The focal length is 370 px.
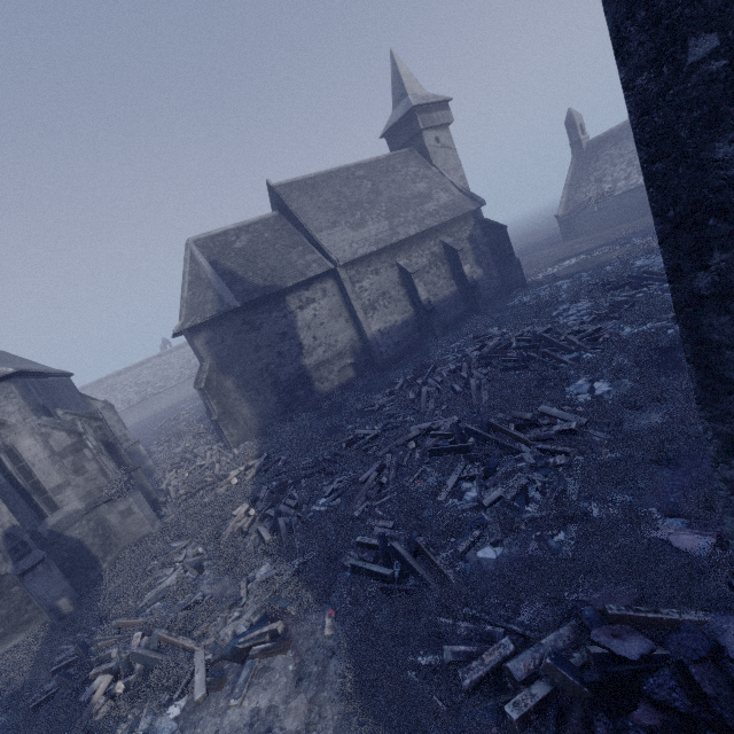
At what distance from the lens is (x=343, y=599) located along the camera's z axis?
712 cm

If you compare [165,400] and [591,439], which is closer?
[591,439]

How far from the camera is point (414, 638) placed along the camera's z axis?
19.0 ft

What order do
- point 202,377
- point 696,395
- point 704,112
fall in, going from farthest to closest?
point 202,377 → point 696,395 → point 704,112

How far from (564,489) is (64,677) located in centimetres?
1155

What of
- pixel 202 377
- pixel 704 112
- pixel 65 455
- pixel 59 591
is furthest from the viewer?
pixel 202 377

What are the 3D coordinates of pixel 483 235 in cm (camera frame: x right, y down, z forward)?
(872, -983, 2748)

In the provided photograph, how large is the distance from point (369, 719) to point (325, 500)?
6.47 meters

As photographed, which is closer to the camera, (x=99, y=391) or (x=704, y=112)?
(x=704, y=112)

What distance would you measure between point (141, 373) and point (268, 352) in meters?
56.5

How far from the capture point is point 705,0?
264cm

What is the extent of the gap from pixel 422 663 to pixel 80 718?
681 centimetres

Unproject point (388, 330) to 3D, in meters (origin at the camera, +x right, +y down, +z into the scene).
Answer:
(1.33, -2.27, 23.06)

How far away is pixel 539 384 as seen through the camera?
12.5 metres

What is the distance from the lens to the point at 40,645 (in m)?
9.70

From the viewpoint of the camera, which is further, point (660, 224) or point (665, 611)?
point (665, 611)

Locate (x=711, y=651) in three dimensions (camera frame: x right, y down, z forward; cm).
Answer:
(376, 311, 400)

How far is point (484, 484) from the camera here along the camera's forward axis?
8586 mm

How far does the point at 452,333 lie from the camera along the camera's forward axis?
2466 centimetres

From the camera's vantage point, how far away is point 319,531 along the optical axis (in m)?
9.42

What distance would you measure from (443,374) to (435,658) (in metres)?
11.6

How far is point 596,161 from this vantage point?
39.4m

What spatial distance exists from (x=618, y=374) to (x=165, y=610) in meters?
13.7
